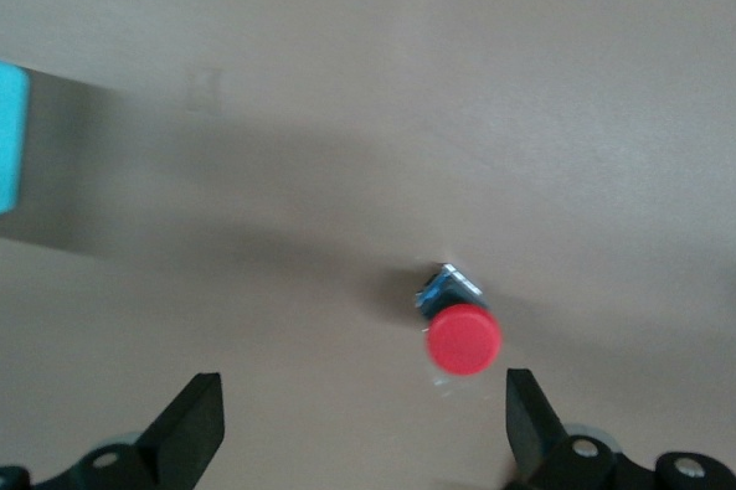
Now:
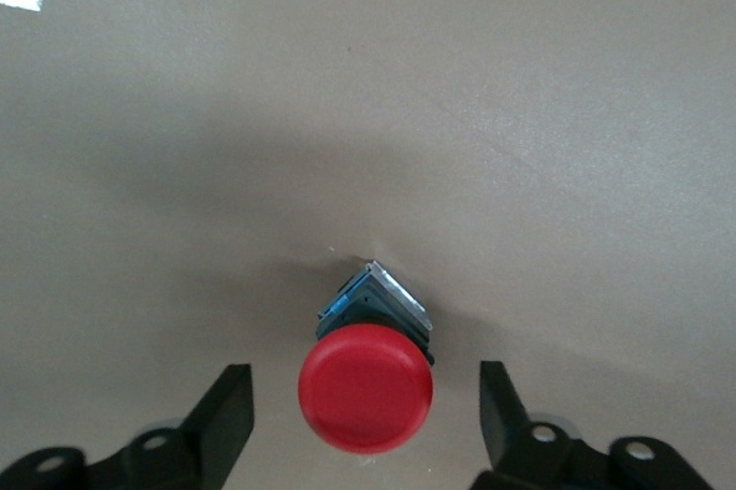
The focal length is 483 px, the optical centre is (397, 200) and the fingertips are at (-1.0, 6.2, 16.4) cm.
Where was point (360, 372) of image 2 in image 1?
[461, 331]
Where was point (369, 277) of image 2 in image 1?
[449, 275]
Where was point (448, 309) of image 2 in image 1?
[497, 292]
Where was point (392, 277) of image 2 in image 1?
[461, 274]
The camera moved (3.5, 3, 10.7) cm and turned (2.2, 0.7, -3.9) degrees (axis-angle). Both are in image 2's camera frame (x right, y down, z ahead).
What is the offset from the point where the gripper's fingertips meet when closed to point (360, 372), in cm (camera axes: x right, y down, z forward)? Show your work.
Same point in image 1: (461, 331)
Lens distortion: small
With the camera's turn undone = (461, 331) rotated by (-2.2, -0.7, 3.9) degrees = (446, 355)
Parallax in x = 446 - 360 = 86 px
Pixels from centre = 446 - 397 = 49 px
Depth = (focal length * move right - pixels from centre * move ahead) / parallax = (483 * 3.5 - 49 * 10.7) / 86 = (1690.5 - 524.3) / 86 = 1166.2 / 86 = 13.6 cm
Right of the camera = (x - centre x) * depth / focal length = (360 - 397) * 13.6 / 483 = -1.0 cm
Down from the camera = (y - centre y) * depth / focal length = (372 - 200) * 13.6 / 483 = 4.8 cm
Offset = (right, down, depth) - fingertips = (-1.0, 4.8, 13.6) - (-1.0, 6.2, 16.4) = (0.0, -1.4, -2.8) cm
Between the fingers? maybe
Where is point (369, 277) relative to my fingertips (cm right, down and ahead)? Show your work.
Same point in image 1: (449, 275)
Lens distortion: small
With the camera's turn undone = (449, 275) rotated by (-2.2, -0.7, 3.9) degrees = (437, 297)
Parallax in x = 437 - 369 = 68 px
Pixels from centre = 437 - 397 = 40 px
Depth = (focal length * move right - pixels from centre * move ahead) / parallax = (483 * 3.5 - 40 * 10.7) / 68 = (1690.5 - 428) / 68 = 1262.5 / 68 = 18.6 cm
Right of the camera = (x - centre x) * depth / focal length = (369 - 397) * 18.6 / 483 = -1.1 cm
Down from the camera = (y - centre y) * depth / focal length = (277 - 200) * 18.6 / 483 = 3.0 cm
Offset = (right, down, depth) - fingertips = (-1.1, 3.0, 18.6) - (-1.0, 6.2, 16.4) = (-0.1, -3.2, 2.2) cm
Between the fingers? no
